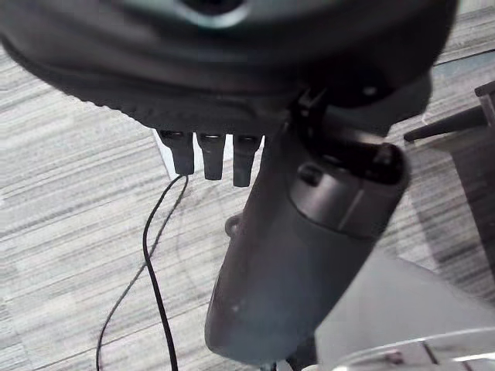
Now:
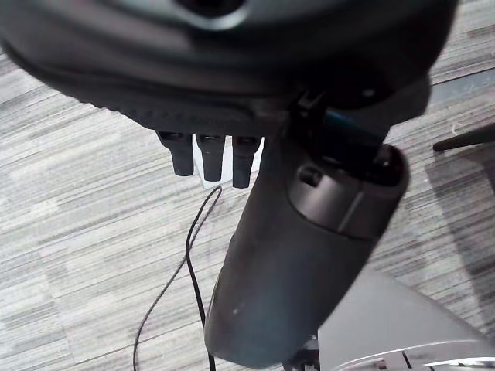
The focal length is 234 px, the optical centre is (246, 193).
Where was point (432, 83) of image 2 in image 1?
on the gripper
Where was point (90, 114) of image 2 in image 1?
on the gripper
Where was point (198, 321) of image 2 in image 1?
on the gripper
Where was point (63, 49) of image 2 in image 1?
on the gripper
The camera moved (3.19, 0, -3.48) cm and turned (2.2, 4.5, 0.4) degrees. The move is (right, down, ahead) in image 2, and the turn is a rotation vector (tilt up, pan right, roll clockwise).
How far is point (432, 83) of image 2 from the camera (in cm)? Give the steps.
Same point in image 1: it moves with the camera, so can't triangulate
Depth by eye ≈ 5.6 cm
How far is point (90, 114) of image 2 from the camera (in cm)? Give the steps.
Same point in image 1: it moves with the camera, so can't triangulate
Depth by eye ≈ 5.8 cm
